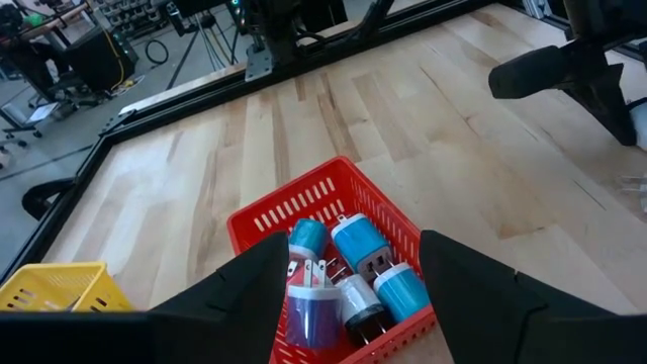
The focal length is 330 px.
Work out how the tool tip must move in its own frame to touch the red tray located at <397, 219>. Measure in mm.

In the end effector's own frame, reaching the red tray located at <397, 219> takes a move of 37 mm to the right, 41 mm down and 101 mm forward.

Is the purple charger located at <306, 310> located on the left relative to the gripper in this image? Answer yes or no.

yes

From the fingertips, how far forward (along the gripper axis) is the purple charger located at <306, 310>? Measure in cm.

About 5.9 cm, forward only.

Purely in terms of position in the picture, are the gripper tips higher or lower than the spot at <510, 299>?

In the picture, the gripper tips appear higher than the spot at <510, 299>.

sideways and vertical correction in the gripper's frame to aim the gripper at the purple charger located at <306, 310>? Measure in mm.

Go 22 mm to the left and 80 mm down.

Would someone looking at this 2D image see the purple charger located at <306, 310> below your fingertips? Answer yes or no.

Yes.

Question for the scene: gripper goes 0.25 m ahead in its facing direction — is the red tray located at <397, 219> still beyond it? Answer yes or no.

no

